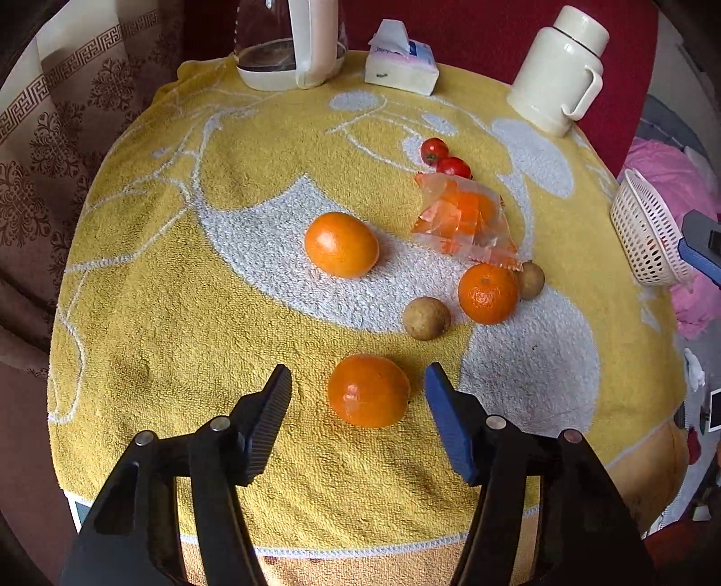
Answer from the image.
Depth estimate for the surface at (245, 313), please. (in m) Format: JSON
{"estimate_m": 0.159}
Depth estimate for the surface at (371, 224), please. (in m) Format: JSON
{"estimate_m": 0.193}
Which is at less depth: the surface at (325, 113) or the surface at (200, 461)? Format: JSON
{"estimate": "surface at (200, 461)"}
